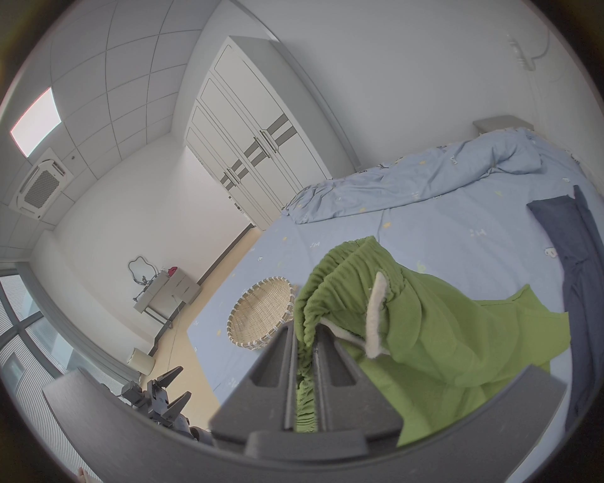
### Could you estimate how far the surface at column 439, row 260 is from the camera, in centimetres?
33.1 cm

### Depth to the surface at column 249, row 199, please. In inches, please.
76.6 in

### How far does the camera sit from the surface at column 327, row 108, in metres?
1.245 m

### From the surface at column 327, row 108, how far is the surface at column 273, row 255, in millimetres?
1392 mm

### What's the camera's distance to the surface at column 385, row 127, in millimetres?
1155 mm

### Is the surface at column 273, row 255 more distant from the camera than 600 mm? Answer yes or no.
yes

